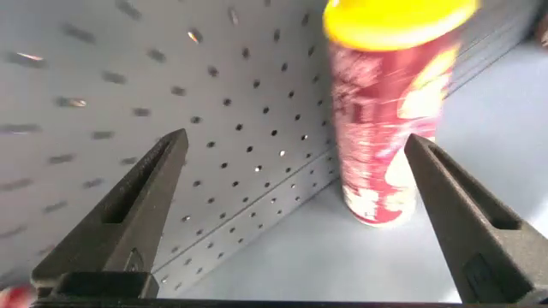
The real-world distance between the surface at (x=369, y=216) and the back can at (x=386, y=128) is approximately 12.0 cm.
Measured from the camera, the farther of the back can at (x=386, y=128) and the surface at (x=219, y=290) is the surface at (x=219, y=290).
As far as I can tell, the surface at (x=127, y=234) is 7.7 cm from the camera.
The distance between the lens and the surface at (x=369, y=216) is 26.9 cm.
